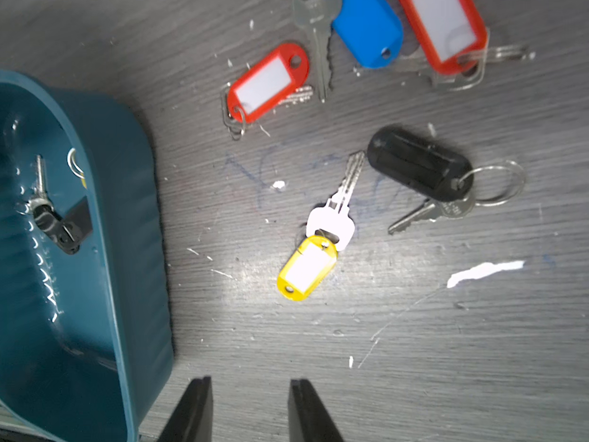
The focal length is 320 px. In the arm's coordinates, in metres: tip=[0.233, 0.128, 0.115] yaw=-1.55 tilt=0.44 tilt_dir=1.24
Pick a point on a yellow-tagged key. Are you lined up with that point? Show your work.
Yellow-tagged key: at (312, 262)
Where the gripper would land: (332, 251)
Gap right in the picture: about -0.011 m
Gap up in the picture: about -0.008 m
Picture right, in the arm's axes = (cos(yaw), sin(yaw)) = (cos(-1.55), sin(-1.55)) = (0.021, -1.000)
Picture up, in the arm's axes = (-sin(yaw), cos(yaw)) = (1.000, 0.021)
Move = gap right * picture right + gap up * picture up = -0.011 * (0.021, -1.000) + (-0.008) * (1.000, 0.021) = (-0.008, 0.011) m
Target = tip + move = (0.233, 0.128) + (-0.008, 0.011) = (0.225, 0.139) m
Distance to move = sqrt((-0.008)^2 + 0.011^2) = 0.014 m
Lined up (within 0.02 m)? 0.014 < 0.02, so yes
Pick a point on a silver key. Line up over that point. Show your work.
Silver key: at (315, 11)
Where the gripper would land: (332, 251)
Gap right in the picture: about -0.016 m
Gap up in the picture: about 0.115 m
Picture right, in the arm's axes = (cos(yaw), sin(yaw)) = (cos(-1.55), sin(-1.55)) = (0.021, -1.000)
Picture up, in the arm's axes = (-sin(yaw), cos(yaw)) = (1.000, 0.021)
Move = gap right * picture right + gap up * picture up = -0.016 * (0.021, -1.000) + 0.115 * (1.000, 0.021) = (0.115, 0.018) m
Target = tip + move = (0.233, 0.128) + (0.115, 0.018) = (0.348, 0.146) m
Distance to move = sqrt(0.115^2 + 0.018^2) = 0.116 m
Already lined up (within 0.02 m)? 0.116 >= 0.02, so no
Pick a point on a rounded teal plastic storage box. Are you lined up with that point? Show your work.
Rounded teal plastic storage box: at (65, 319)
Where the gripper would land: (332, 251)
Gap right in the picture: about -0.234 m
Gap up in the picture: about -0.102 m
Picture right, in the arm's axes = (cos(yaw), sin(yaw)) = (cos(-1.55), sin(-1.55)) = (0.021, -1.000)
Picture up, in the arm's axes = (-sin(yaw), cos(yaw)) = (1.000, 0.021)
Move = gap right * picture right + gap up * picture up = -0.234 * (0.021, -1.000) + (-0.102) * (1.000, 0.021) = (-0.107, 0.232) m
Target = tip + move = (0.233, 0.128) + (-0.107, 0.232) = (0.126, 0.360) m
Distance to move = sqrt((-0.107)^2 + 0.232^2) = 0.255 m
Lined up (within 0.02 m)? 0.255 >= 0.02, so no
